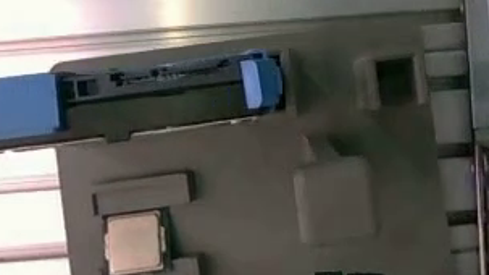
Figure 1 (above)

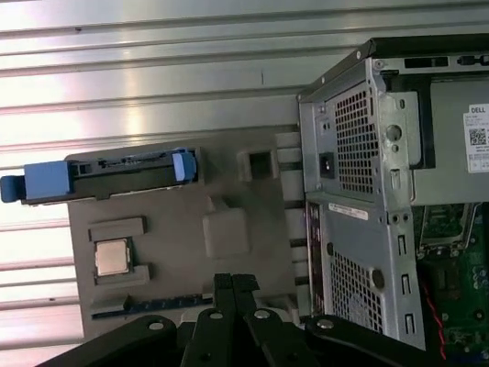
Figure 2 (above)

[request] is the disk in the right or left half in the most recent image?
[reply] left
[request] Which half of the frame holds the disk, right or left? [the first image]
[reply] left
